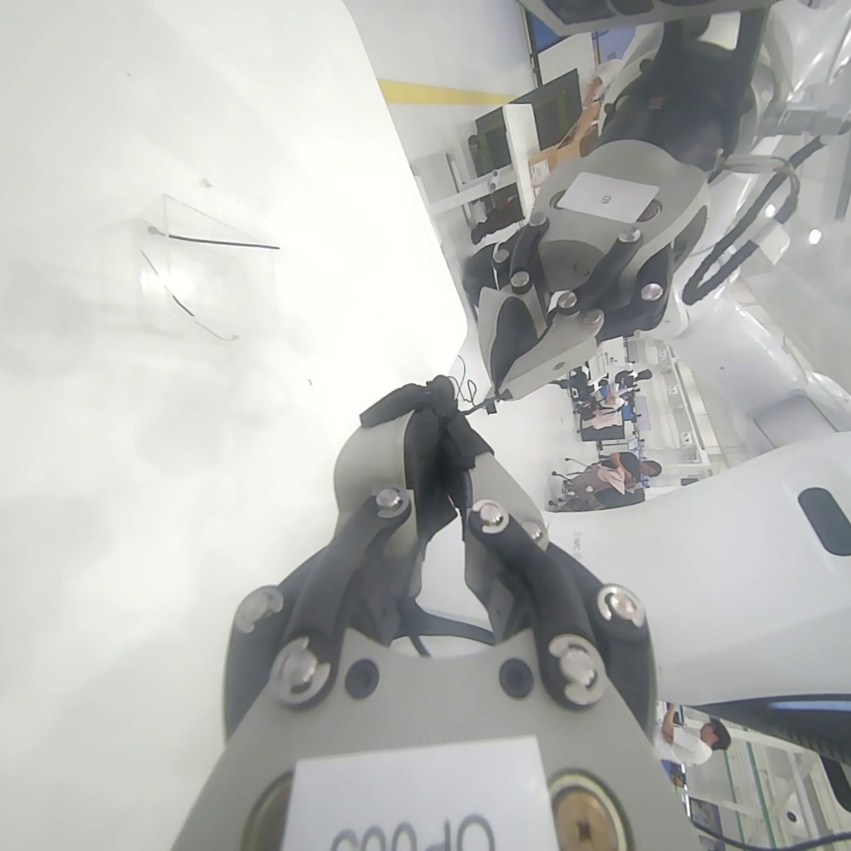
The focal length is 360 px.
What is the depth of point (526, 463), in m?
3.593
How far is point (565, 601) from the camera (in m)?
0.072
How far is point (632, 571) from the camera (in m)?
0.385
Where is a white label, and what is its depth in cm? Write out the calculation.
Position in the image: (473, 796)
Edge pixels: (292, 793), (547, 793)
Apparent size = 547 − 292 = 255 px
Real size ≈ 3.5 cm
Distance from the camera = focal length × real size ÷ apparent size = 360 × 3.5 ÷ 255 = 4.9 cm
